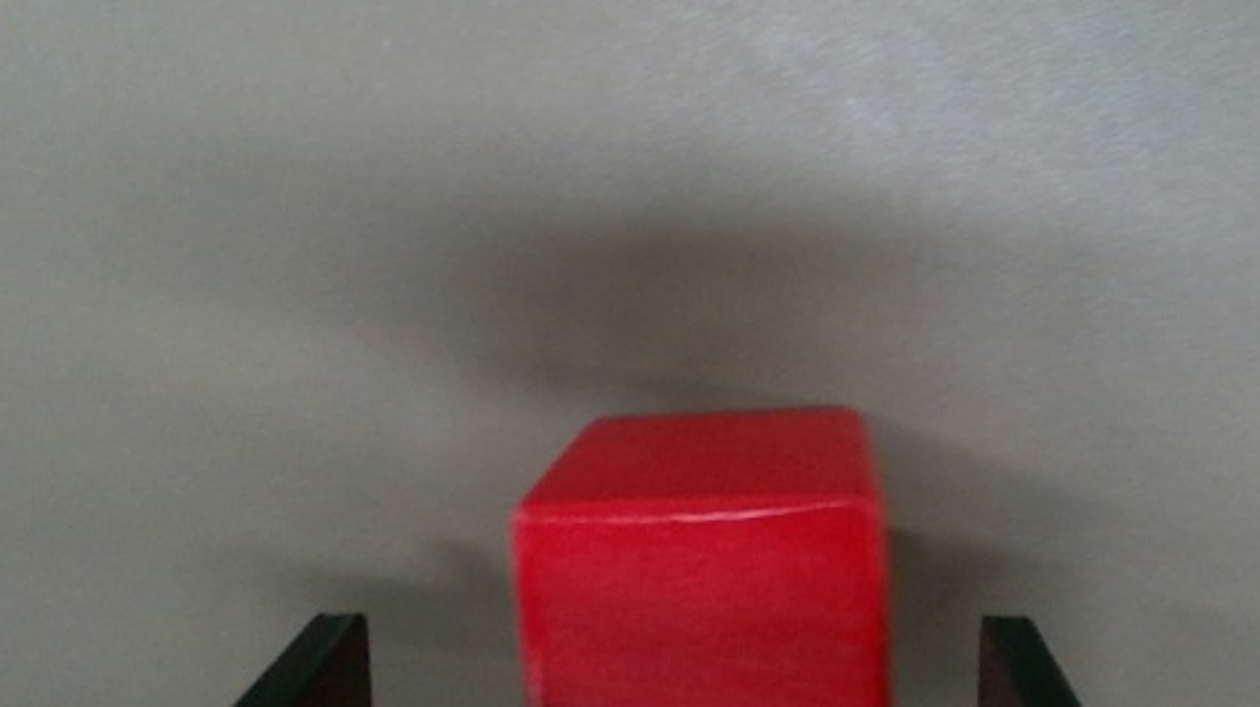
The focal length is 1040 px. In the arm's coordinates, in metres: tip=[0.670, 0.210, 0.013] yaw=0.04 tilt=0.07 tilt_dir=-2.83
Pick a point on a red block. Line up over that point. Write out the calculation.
Red block: at (703, 625)
Going straight down, the gripper lands at: (677, 639)
Gap right in the picture ≈ 0.009 m
Gap up in the picture ≈ 0.021 m
Picture right, in the arm's axes = (cos(yaw), sin(yaw)) = (cos(0.04), sin(0.04)) = (0.999, 0.040)
Picture up, in the arm's axes = (-sin(yaw), cos(yaw)) = (-0.040, 0.999)
Move = gap right × picture right + gap up × picture up = 0.009 × (0.999, 0.040) + 0.021 × (-0.040, 0.999) = (0.008, 0.021) m
Target = tip + move = (0.670, 0.210) + (0.008, 0.021) = (0.678, 0.231) m
Distance to move = √(0.008² + 0.021²) = 0.022 m
Lined up before the move (within 0.02 m)? 0.022 ≥ 0.02, so no
